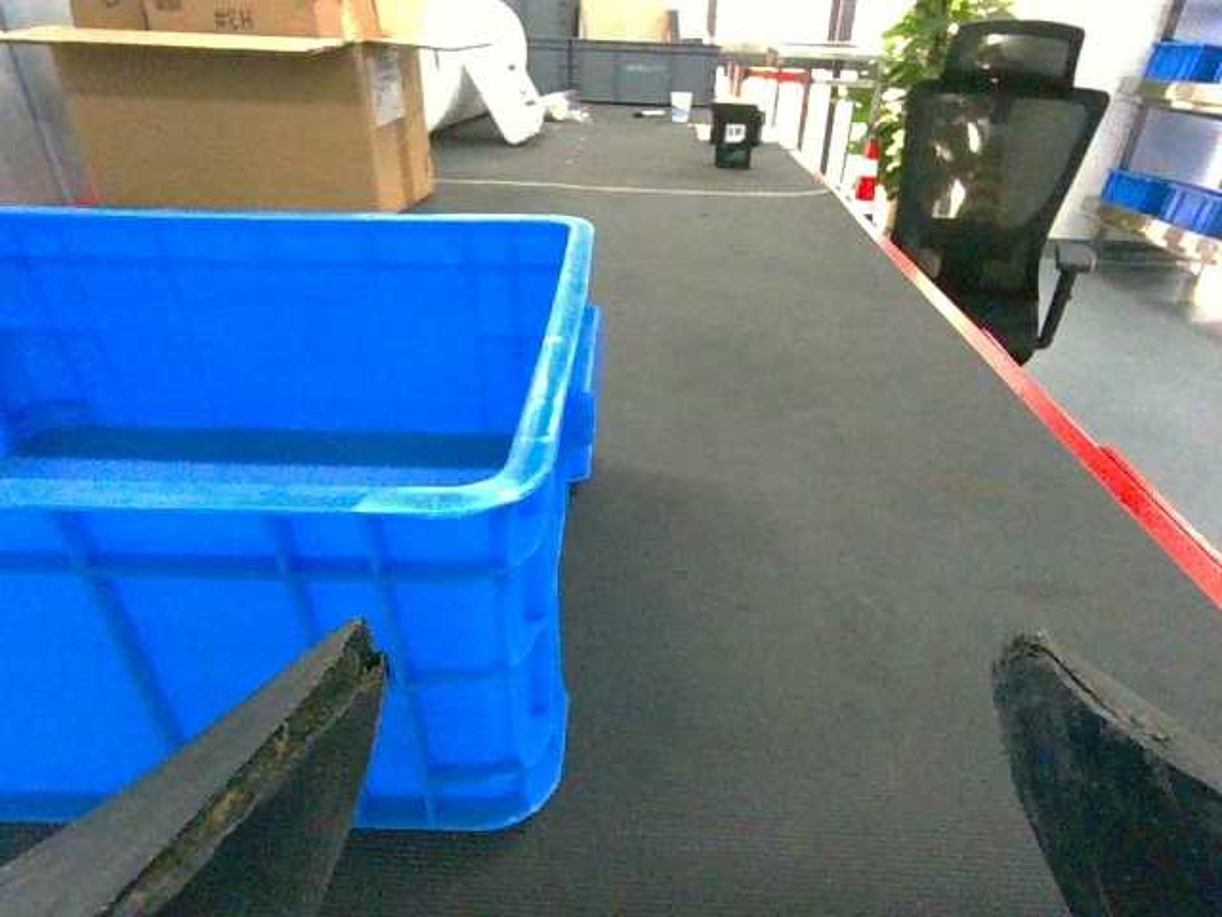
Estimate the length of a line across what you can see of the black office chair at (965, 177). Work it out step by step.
True size ≈ 44.8 cm
Opposite edges: (902, 165), (1065, 198)
Size in the image = √((1065 - 902)² + (198 - 165)²) = 166 px
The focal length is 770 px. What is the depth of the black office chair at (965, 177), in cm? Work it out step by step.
Distance = focal length × true size / size in the image = 770 × 44.8 / 166 = 207.8 cm
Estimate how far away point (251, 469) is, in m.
0.515
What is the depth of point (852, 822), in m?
0.315
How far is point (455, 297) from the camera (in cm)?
49.9
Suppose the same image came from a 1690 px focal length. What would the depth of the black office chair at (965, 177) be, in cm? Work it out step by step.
Distance = focal length × true size / size in the image = 1690 × 44.8 / 166 = 456.1 cm
